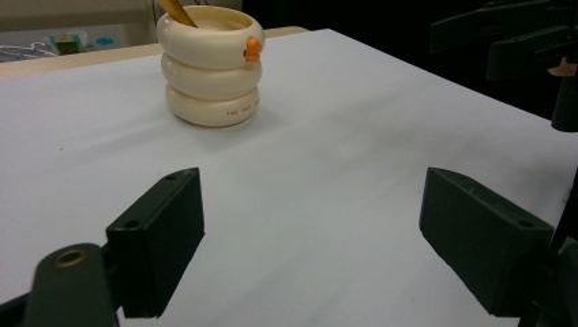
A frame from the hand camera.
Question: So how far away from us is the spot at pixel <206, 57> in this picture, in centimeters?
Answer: 26.2 cm, roughly.

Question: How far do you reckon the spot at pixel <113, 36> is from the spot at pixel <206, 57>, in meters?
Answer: It comes to 2.312 m.

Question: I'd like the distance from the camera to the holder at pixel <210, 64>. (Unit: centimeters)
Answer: The camera is 26.6 cm from the holder at pixel <210, 64>.

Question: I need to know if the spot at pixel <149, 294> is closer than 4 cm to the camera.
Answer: No

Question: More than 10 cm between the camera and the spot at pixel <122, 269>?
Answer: No

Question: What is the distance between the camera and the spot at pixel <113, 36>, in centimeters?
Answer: Roughly 208.2 cm from the viewpoint.

